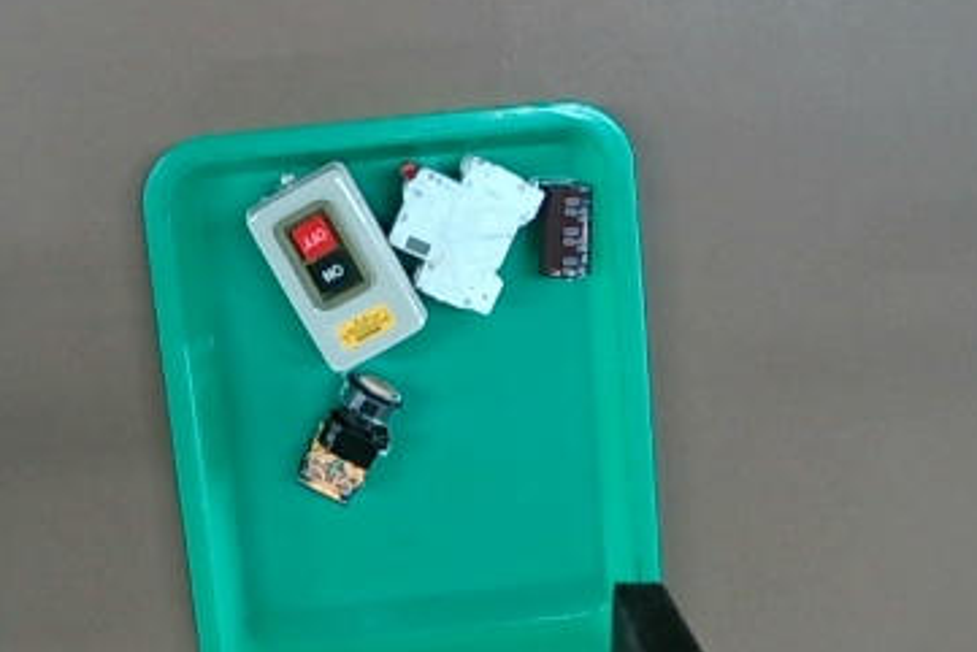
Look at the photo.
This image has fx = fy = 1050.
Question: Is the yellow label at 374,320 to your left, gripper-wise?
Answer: no

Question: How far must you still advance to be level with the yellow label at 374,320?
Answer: 38.1 centimetres

